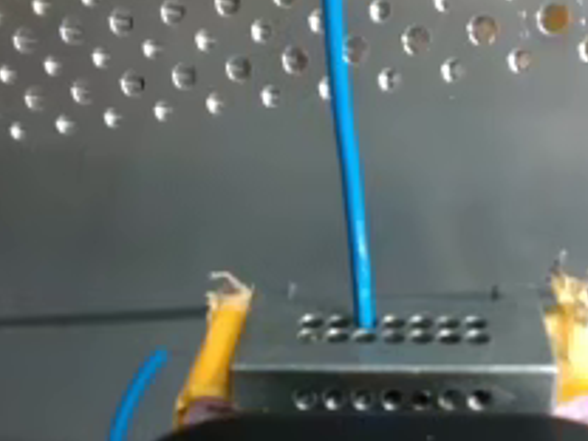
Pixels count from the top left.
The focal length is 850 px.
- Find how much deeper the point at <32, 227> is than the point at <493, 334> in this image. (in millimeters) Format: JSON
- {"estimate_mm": 255}
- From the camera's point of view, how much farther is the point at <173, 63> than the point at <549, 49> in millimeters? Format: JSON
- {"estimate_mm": 59}
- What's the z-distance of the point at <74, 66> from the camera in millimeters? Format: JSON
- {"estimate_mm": 340}
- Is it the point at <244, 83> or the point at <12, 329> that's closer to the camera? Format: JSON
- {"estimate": "point at <244, 83>"}
